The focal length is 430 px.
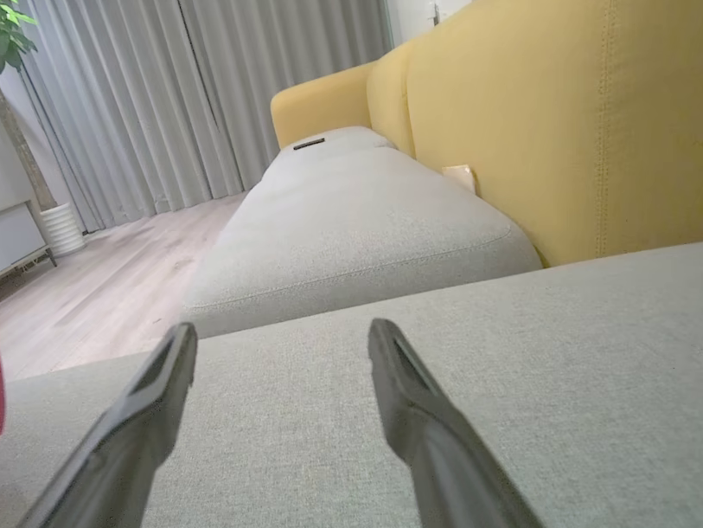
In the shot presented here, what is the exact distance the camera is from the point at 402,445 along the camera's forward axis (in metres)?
0.08

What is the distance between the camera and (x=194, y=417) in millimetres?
288

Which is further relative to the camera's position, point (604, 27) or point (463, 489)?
point (604, 27)

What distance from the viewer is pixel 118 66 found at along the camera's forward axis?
11.015ft

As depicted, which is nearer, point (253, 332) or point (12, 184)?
point (253, 332)

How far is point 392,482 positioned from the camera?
0.22 meters

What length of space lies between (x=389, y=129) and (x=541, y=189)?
53.98 inches

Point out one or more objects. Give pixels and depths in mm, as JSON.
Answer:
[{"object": "wide grey sofa seat", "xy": [587, 387], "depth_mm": 263}]

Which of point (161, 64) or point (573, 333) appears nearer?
point (573, 333)

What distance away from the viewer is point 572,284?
1.299 ft

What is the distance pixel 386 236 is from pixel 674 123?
0.35m

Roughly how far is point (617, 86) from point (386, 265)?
321mm

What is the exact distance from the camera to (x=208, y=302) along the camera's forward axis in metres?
0.64

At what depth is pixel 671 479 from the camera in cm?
20.1

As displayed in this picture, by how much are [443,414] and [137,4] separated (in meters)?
4.13

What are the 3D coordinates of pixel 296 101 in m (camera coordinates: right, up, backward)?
(-0.359, 1.026, -2.778)

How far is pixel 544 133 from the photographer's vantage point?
625 millimetres

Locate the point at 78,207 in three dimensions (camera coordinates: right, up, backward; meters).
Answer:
(-2.559, 0.551, -3.696)
